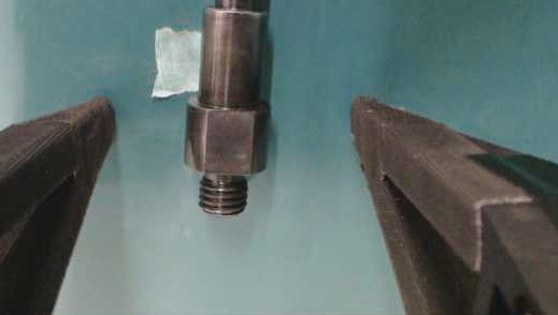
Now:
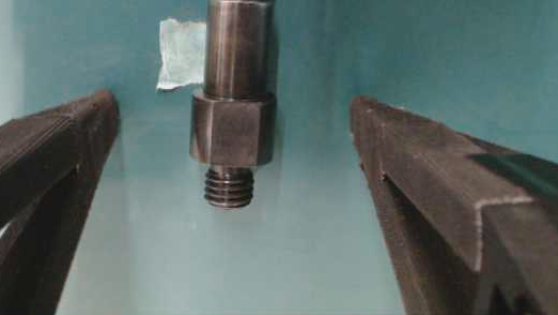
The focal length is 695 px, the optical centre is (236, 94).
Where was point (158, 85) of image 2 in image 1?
[154, 93]
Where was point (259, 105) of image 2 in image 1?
[253, 114]
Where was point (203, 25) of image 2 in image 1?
[198, 34]
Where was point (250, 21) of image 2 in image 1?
[245, 31]
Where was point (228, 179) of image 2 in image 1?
[222, 187]
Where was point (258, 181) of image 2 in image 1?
[251, 189]
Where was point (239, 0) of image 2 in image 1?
[234, 10]
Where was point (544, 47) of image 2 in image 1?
[535, 56]
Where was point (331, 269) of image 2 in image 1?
[325, 273]
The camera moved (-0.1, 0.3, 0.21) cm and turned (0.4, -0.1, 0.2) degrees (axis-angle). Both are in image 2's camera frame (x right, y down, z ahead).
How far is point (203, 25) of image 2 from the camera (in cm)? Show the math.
In image 1: (198, 34)
Lens distortion: small
With the camera's turn undone = (198, 34) rotated by (-0.4, 0.1, -0.2) degrees = (199, 39)
Parallax in y = 39 - 25 = 14 px
Pixels from centre = 39 - 94 = -55 px
Depth = (focal length * move down - pixels from centre * move ahead) / parallax = (695 * 0.3 - (-55) * 0.21) / 14 = (208.5 - (-11.55)) / 14 = 220.05 / 14 = 15.7 cm
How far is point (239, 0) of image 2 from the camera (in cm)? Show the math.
In image 1: (234, 10)
Lens distortion: small
With the camera's turn undone = (234, 10) rotated by (-0.4, 0.1, -0.2) degrees = (235, 15)
Parallax in y = 15 - 0 = 15 px
Pixels from centre = 15 - 94 = -79 px
Depth = (focal length * move down - pixels from centre * move ahead) / parallax = (695 * 0.3 - (-79) * 0.21) / 15 = (208.5 - (-16.59)) / 15 = 225.09 / 15 = 15.0 cm
